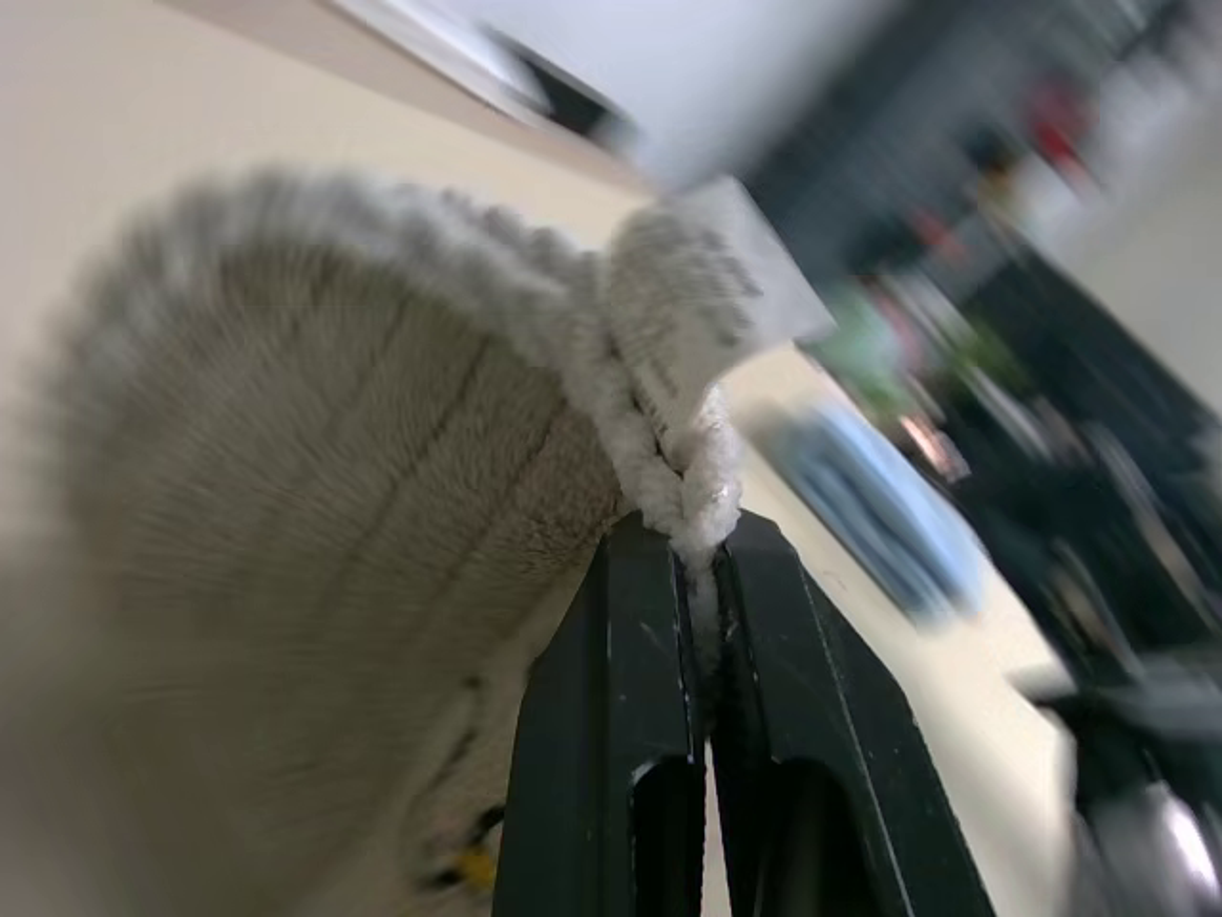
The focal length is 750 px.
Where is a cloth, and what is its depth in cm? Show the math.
Position in the image: (842, 467)
Opposite edges: (802, 419), (974, 612)
Span in pixels = √((974 − 802)² + (612 − 419)²) = 259 px
Real span ≈ 16.1 cm
Depth = focal length × real span ÷ span in pixels = 750 × 16.1 ÷ 259 = 46.6 cm
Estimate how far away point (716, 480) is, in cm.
7.9
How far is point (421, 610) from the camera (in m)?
0.110
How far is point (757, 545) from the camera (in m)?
0.077
